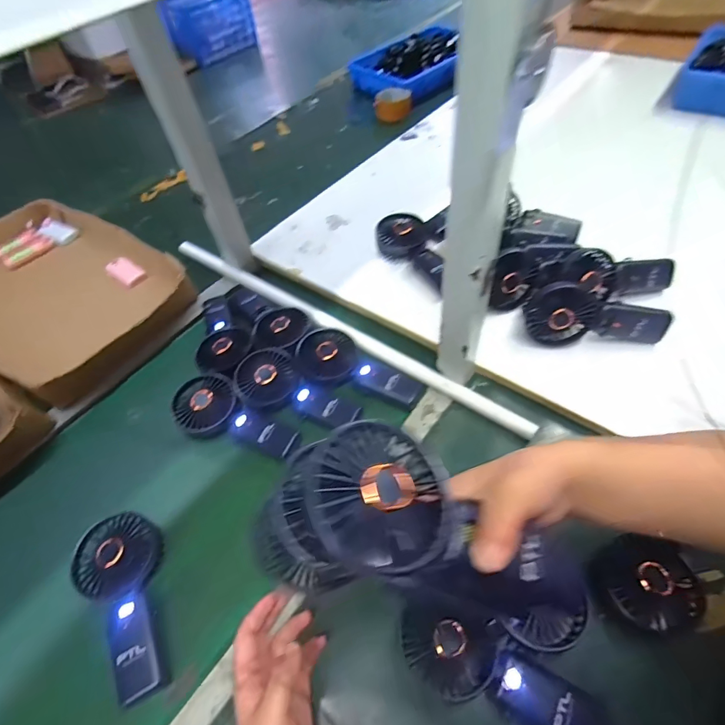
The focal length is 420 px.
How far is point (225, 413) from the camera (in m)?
0.54
